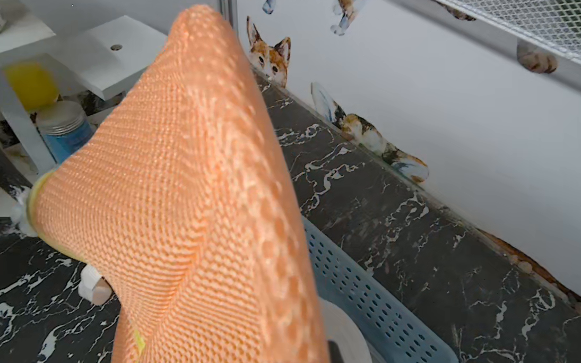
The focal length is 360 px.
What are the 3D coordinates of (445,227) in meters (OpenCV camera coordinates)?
(0.254, 0.070, 0.575)

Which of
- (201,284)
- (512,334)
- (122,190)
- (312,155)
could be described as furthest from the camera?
(312,155)

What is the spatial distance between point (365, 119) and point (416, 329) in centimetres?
38.5

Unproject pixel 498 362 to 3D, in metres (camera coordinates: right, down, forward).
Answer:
(0.266, 0.213, 0.453)

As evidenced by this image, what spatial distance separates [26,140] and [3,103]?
0.061 m

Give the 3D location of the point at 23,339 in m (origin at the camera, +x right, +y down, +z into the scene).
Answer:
(-0.317, 0.174, 0.457)

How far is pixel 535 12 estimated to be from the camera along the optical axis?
0.296 metres

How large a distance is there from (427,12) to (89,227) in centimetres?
48.9

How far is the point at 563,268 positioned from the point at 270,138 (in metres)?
0.621

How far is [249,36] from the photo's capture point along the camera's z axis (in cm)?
82.6

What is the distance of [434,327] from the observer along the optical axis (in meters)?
0.481

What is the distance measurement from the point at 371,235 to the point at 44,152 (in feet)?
1.707

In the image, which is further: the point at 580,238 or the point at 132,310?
the point at 580,238

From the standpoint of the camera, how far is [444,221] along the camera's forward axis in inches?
22.93

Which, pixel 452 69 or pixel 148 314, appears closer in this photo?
pixel 148 314

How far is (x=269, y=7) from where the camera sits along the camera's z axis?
0.725 meters

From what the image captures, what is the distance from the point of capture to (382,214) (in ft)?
1.929

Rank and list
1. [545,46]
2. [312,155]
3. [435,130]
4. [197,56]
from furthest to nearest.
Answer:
[312,155], [435,130], [545,46], [197,56]

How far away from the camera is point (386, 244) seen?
553 mm

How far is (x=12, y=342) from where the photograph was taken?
17.90 inches

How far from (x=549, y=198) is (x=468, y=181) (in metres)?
0.116

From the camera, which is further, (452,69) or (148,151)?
(452,69)

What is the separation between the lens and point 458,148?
561 millimetres
